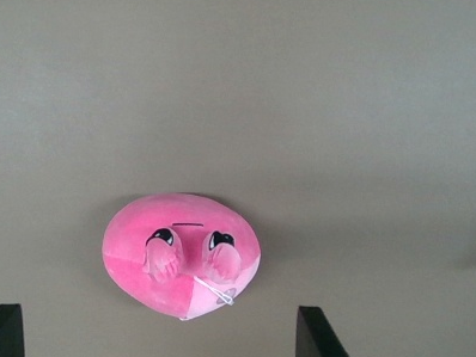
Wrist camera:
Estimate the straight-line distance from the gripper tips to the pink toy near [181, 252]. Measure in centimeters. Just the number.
31.7

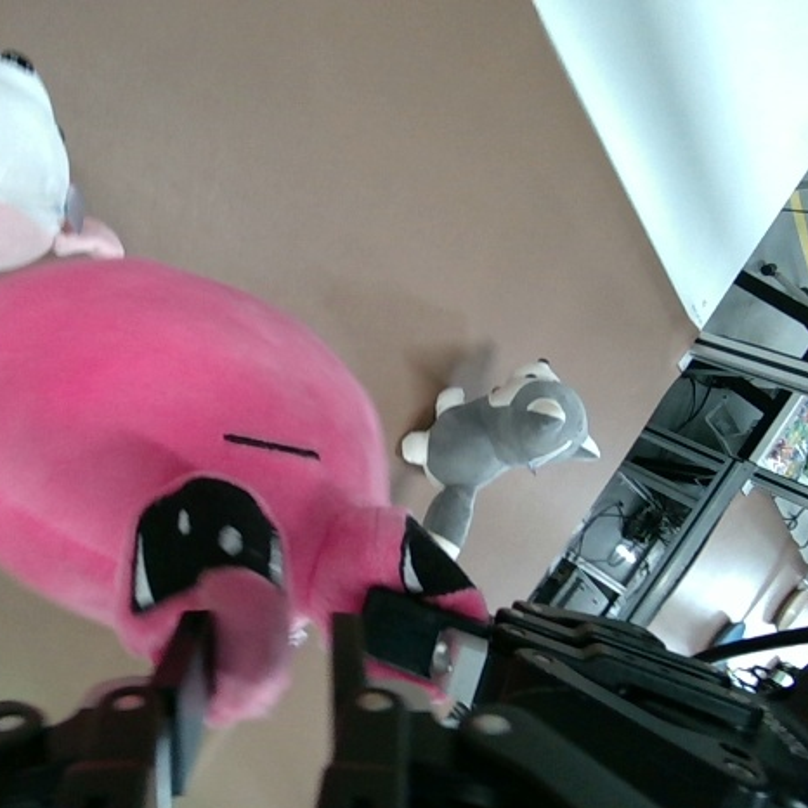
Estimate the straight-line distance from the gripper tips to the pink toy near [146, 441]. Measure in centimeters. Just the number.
9.2

